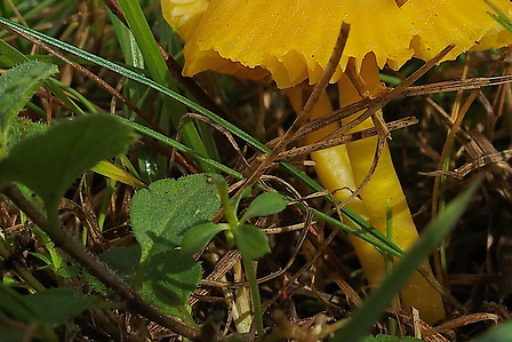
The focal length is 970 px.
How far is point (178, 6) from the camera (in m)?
0.13
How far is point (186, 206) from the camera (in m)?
0.11
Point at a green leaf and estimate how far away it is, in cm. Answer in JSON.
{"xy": [64, 154], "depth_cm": 9.3}
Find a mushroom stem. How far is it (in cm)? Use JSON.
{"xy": [386, 196], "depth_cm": 12.5}
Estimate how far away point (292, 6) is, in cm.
11.2
